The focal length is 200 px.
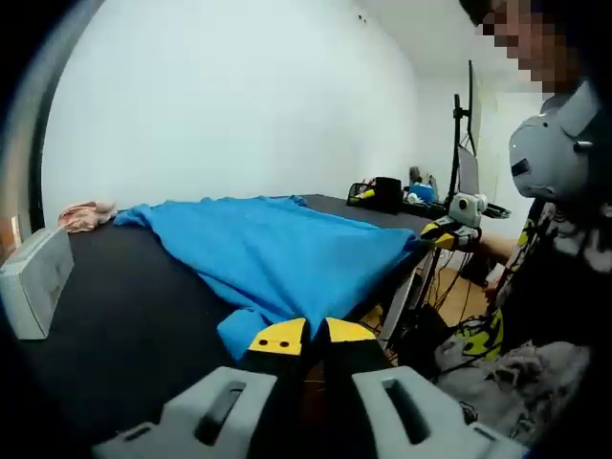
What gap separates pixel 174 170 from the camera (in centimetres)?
57.7

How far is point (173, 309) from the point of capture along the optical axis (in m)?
0.15

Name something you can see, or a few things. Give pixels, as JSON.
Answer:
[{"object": "blue cloth", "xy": [277, 251]}]

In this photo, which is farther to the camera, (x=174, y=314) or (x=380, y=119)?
(x=380, y=119)

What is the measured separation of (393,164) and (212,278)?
6.219 feet

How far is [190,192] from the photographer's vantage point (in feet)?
2.12

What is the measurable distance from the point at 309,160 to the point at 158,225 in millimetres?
821

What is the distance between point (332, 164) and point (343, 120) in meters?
0.30

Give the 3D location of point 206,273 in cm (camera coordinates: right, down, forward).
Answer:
(-11.8, 5.0, 20.5)

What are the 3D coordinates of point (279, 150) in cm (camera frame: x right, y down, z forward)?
(-13.9, -35.7, 87.0)

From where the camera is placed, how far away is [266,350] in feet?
0.25

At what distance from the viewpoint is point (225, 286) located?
19.2 cm

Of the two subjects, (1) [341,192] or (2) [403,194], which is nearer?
(2) [403,194]

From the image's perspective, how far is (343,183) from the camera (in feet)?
4.13

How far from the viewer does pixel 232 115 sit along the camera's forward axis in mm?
663

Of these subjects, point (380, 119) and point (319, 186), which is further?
point (380, 119)

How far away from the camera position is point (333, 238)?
334mm

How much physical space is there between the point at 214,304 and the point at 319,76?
1156 mm
